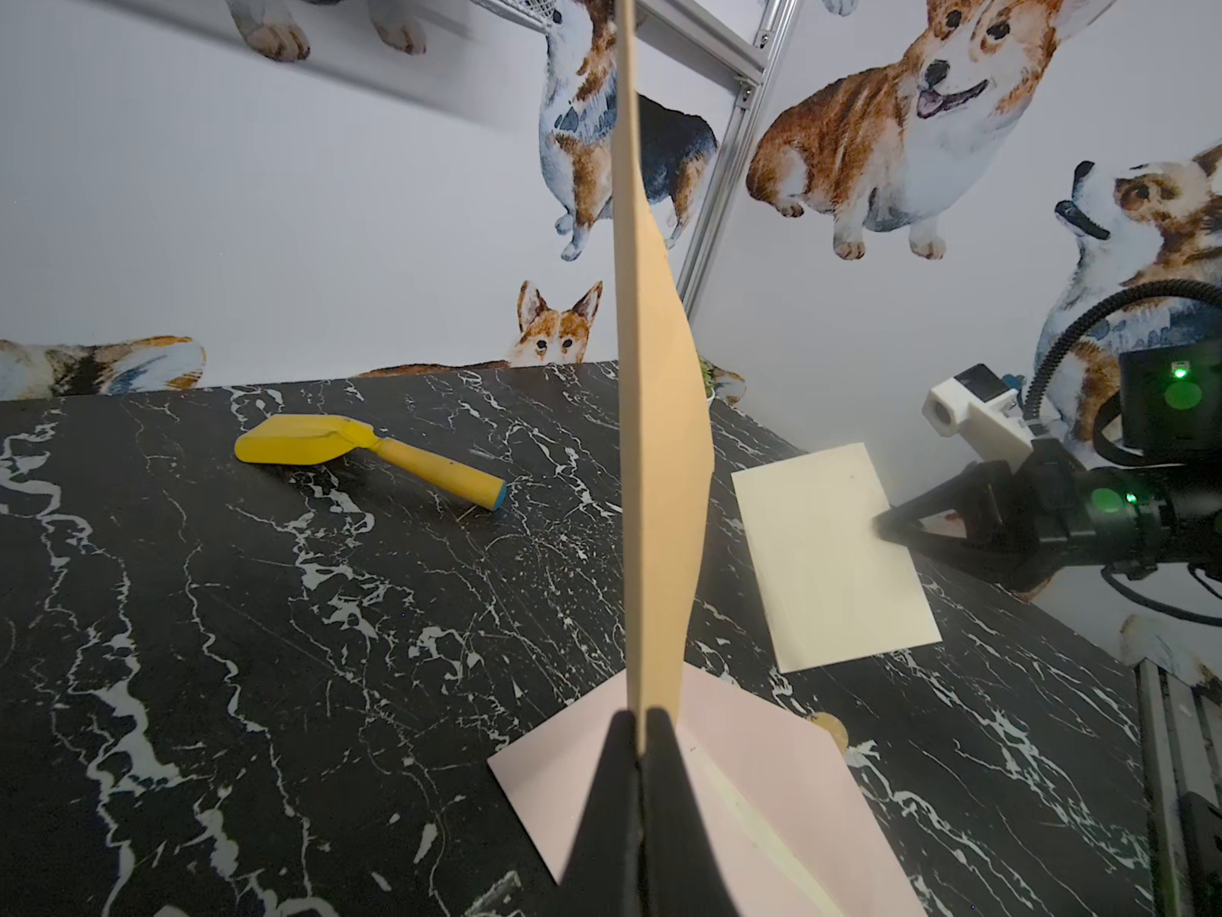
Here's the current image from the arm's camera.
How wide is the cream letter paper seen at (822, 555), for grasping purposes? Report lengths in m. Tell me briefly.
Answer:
The cream letter paper seen at (822, 555) measures 0.093 m across.
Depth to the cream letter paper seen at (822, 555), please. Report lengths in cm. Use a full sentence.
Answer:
From where the picture was taken, the cream letter paper seen at (822, 555) is about 35.2 cm away.
